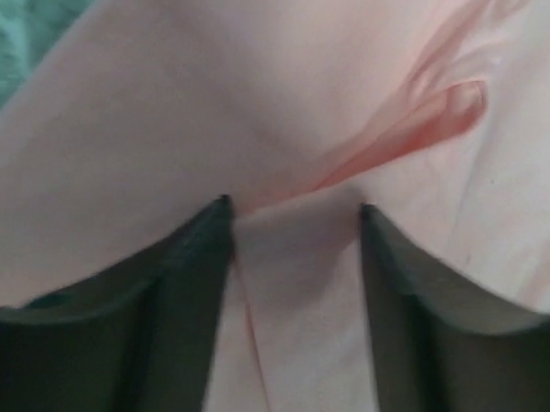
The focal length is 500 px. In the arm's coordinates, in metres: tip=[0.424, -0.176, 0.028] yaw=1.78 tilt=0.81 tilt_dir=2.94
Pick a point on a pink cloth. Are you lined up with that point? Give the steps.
Pink cloth: pixel (458, 38)
Going straight down, the gripper lands at: (279, 202)
Error right in the picture ≈ 0.069 m
Error up in the picture ≈ 0.055 m
Picture right, in the arm's axes = (cos(yaw), sin(yaw)) = (cos(1.78), sin(1.78)) = (-0.208, 0.978)
Picture up, in the arm's axes = (-sin(yaw), cos(yaw)) = (-0.978, -0.208)
Move = error right · picture right + error up · picture up = 0.069 · (-0.208, 0.978) + 0.055 · (-0.978, -0.208) = (-0.068, 0.056) m
Target = tip + move = (0.424, -0.176) + (-0.068, 0.056) = (0.356, -0.120) m
Length of the move = √((-0.068)² + 0.056²) = 0.088 m
Lined up (within 0.02 m)? 0.088 ≥ 0.02, so no
